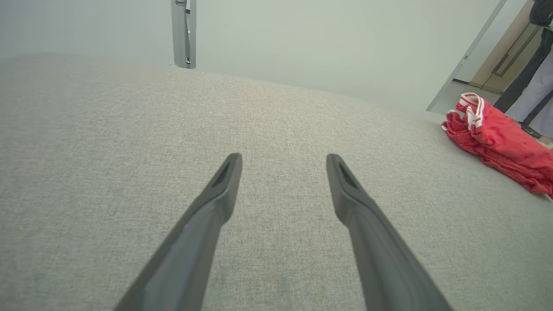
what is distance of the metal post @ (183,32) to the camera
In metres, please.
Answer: 0.589 m
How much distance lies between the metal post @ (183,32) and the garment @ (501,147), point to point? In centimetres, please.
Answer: 75.4 cm
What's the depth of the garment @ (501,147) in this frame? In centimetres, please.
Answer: 32.8 cm
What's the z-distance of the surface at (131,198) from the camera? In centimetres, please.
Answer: 16.8 cm
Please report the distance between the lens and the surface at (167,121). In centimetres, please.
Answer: 24.0 cm
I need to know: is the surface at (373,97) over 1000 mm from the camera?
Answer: No
